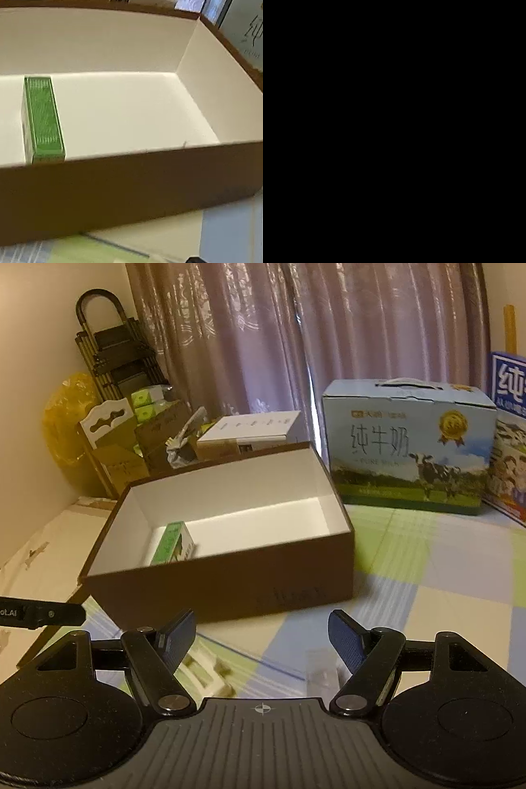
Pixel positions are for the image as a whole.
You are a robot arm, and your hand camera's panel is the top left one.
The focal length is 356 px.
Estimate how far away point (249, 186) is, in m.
0.380
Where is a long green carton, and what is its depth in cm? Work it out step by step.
Pixel: (43, 126)
Endpoints: (26, 121), (58, 116)
Size in pixels = √((58 − 26)² + (121 − 116)²) = 32 px
Actual size ≈ 3.2 cm
Depth = focal length × actual size ÷ size in pixels = 356 × 3.2 ÷ 32 = 35.6 cm
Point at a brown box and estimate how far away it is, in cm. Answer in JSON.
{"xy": [125, 202], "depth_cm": 31.3}
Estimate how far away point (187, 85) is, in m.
0.519
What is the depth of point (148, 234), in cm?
35.9
